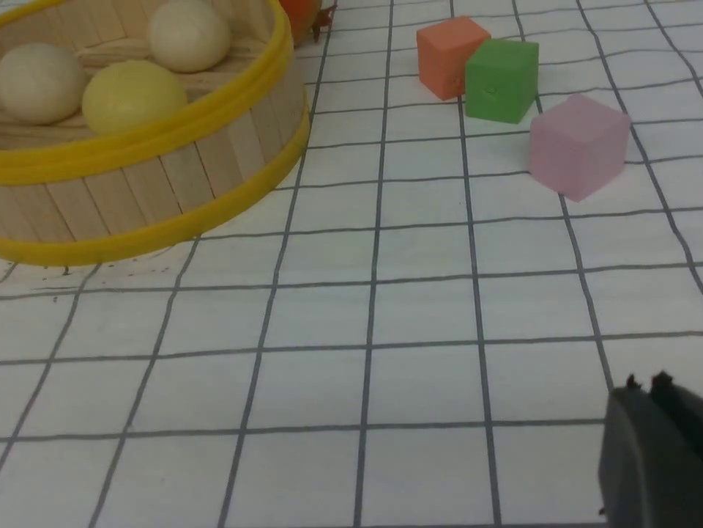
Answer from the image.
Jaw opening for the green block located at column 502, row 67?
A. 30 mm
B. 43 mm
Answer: B.
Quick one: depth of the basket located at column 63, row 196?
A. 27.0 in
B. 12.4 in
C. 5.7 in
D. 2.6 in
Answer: B.
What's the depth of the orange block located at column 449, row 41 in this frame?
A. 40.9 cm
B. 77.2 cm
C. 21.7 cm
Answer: A.
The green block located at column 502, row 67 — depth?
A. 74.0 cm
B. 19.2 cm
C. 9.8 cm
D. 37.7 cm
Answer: D.
